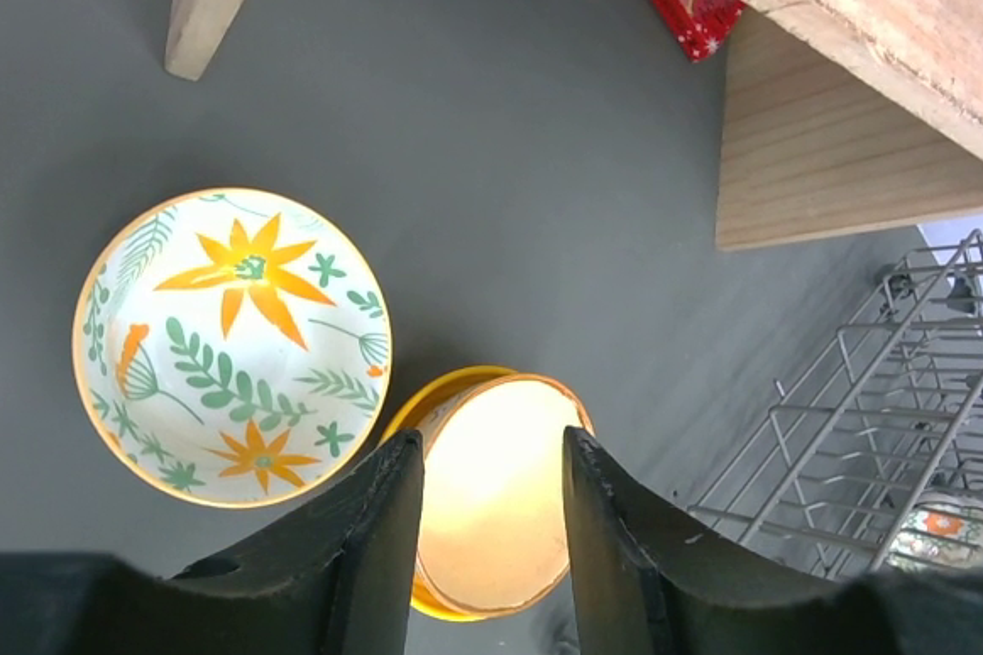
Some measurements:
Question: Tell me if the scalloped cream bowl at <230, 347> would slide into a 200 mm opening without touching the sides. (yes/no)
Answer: yes

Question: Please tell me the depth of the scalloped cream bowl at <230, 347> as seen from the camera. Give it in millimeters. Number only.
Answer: 289

